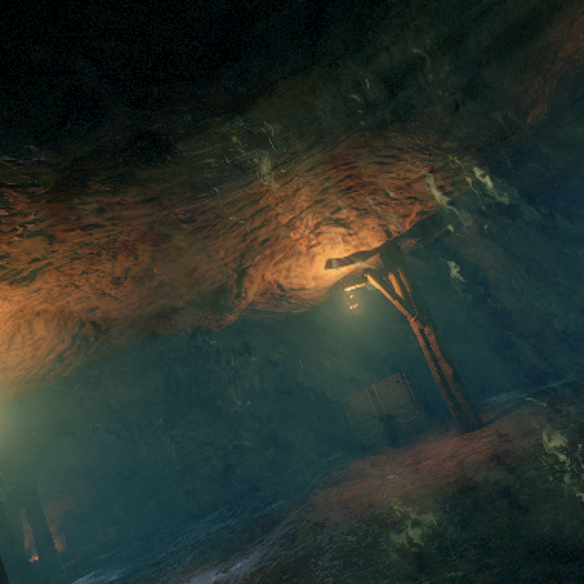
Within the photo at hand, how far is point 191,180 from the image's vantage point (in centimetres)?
568

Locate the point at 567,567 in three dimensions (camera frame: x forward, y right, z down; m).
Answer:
(3.89, 2.28, 2.28)

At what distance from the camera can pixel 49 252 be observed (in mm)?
6336

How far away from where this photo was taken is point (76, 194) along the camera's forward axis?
5.14m

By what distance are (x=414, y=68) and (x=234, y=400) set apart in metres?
14.6

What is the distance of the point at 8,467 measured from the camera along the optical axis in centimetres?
1607

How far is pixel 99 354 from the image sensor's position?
11.3 meters

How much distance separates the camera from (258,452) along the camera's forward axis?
686 inches

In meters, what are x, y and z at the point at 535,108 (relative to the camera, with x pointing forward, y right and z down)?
(6.75, 3.48, -2.62)

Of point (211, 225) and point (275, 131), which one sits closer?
point (275, 131)

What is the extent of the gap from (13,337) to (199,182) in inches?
214

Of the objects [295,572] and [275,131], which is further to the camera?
[295,572]

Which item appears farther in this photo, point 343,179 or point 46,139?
point 343,179

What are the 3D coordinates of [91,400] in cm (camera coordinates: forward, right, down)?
(1618, -631, 344)

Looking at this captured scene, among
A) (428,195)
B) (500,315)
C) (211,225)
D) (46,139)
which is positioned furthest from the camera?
(500,315)

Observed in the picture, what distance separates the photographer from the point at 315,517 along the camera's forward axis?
883 centimetres

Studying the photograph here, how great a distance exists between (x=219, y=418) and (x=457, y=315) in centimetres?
924

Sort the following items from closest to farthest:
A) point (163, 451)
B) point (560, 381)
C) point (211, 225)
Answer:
point (211, 225)
point (560, 381)
point (163, 451)

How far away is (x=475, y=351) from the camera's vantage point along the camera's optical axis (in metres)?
16.3

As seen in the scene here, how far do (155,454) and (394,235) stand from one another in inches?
567

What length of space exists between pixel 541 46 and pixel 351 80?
107 inches

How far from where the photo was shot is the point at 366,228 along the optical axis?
10305 mm

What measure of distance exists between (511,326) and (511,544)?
10366mm
